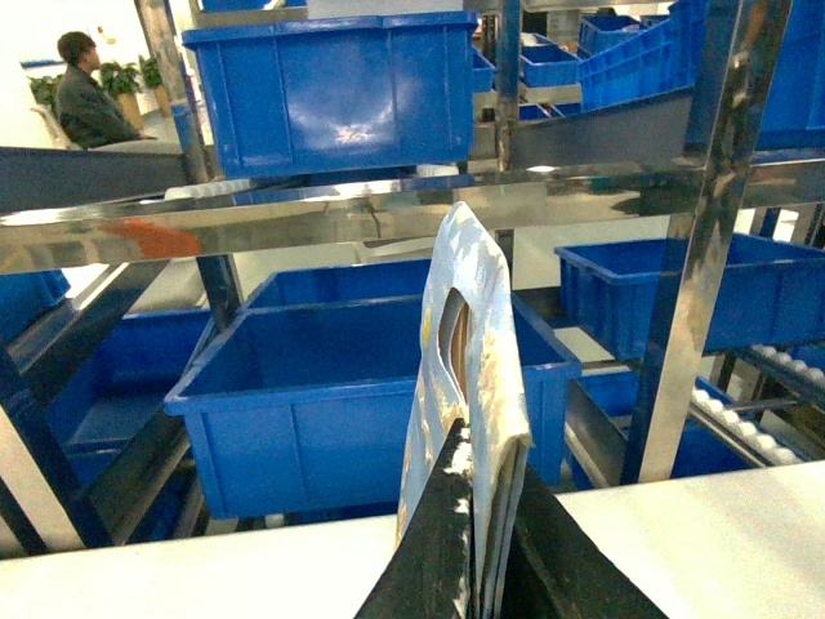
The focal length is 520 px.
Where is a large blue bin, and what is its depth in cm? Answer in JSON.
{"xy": [359, 93], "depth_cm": 62.1}
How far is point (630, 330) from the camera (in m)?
0.970
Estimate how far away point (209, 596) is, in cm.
48.3
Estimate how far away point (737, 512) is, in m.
0.526
